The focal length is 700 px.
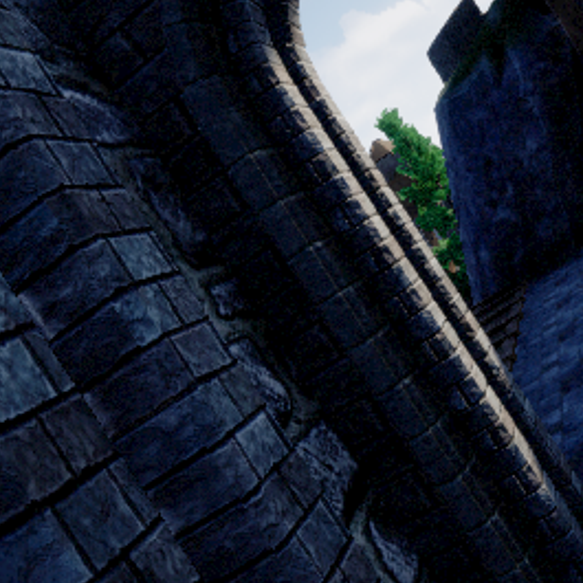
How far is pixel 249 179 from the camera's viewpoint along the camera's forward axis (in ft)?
8.50

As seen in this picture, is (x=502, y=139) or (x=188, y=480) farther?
(x=502, y=139)

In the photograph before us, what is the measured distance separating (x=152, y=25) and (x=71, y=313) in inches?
80.9

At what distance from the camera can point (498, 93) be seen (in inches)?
445

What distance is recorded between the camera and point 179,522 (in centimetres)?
120

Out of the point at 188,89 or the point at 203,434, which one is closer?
the point at 203,434

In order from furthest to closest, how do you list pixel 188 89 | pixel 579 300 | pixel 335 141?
pixel 579 300 → pixel 335 141 → pixel 188 89

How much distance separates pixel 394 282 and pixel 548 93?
951cm

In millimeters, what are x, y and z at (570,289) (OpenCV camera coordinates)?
(3488, -30, 8322)

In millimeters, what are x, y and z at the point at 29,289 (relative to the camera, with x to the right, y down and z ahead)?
(-412, -7, 1219)

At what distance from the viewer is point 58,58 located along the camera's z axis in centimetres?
280

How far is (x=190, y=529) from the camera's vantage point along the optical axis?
47.1 inches

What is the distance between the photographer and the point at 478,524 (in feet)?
8.28

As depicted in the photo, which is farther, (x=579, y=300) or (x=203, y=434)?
(x=579, y=300)

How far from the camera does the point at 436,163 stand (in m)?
23.4

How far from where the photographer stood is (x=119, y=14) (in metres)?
2.96

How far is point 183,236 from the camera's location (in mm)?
2824

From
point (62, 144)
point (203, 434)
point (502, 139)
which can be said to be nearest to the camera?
point (203, 434)

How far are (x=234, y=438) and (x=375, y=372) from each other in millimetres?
1430

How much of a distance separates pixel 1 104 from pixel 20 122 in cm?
4

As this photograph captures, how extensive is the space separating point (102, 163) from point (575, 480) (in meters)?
2.58

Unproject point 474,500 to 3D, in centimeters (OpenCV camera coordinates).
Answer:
(68, 76, 252)

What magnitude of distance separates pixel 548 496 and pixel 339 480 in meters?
0.82
